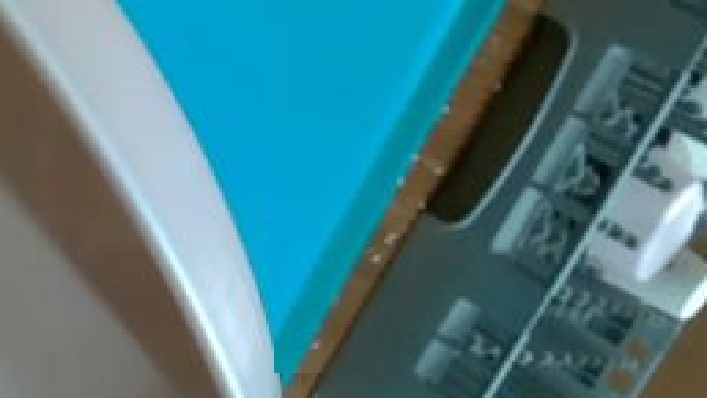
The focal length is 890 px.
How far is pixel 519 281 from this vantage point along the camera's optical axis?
584 millimetres

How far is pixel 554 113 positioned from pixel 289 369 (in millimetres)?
236

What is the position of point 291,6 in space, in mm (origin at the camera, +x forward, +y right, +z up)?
(397, -28, 86)

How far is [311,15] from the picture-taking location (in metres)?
0.411

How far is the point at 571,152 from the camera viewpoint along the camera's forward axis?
0.586 m

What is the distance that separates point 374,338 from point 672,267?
39.5 cm

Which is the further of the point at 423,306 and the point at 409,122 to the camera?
the point at 423,306

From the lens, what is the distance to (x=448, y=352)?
594 mm

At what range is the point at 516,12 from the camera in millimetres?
574

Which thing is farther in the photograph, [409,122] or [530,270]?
[530,270]

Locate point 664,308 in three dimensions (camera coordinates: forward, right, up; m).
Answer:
(0.889, 0.297, -0.105)

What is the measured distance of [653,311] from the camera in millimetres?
940

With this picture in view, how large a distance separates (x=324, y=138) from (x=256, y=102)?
0.225ft

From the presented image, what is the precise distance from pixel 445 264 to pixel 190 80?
280mm

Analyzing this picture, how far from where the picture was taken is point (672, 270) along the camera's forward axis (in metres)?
0.881

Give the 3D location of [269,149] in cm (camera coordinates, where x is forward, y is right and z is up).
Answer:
(44.2, -4.2, 2.5)

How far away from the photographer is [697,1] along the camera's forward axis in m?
0.559

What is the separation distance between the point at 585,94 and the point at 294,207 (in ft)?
0.711

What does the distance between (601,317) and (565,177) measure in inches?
14.36

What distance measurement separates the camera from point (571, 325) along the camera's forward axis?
2.931ft
